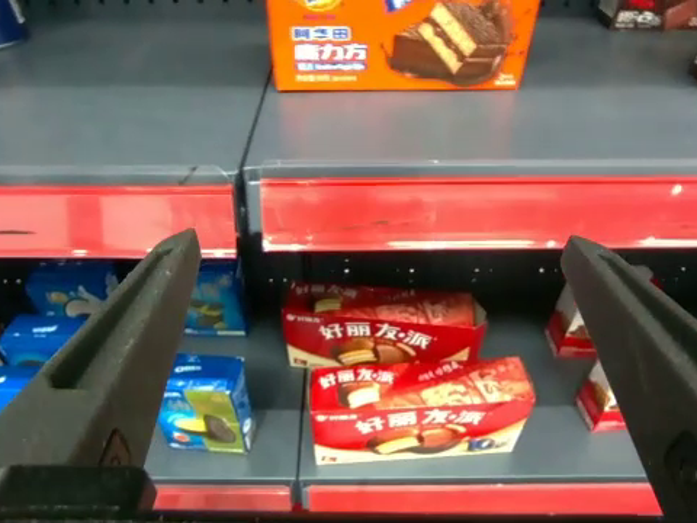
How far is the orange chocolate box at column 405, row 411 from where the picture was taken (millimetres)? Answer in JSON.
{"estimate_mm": 445}
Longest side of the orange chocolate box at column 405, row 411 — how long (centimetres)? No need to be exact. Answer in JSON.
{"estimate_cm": 21}
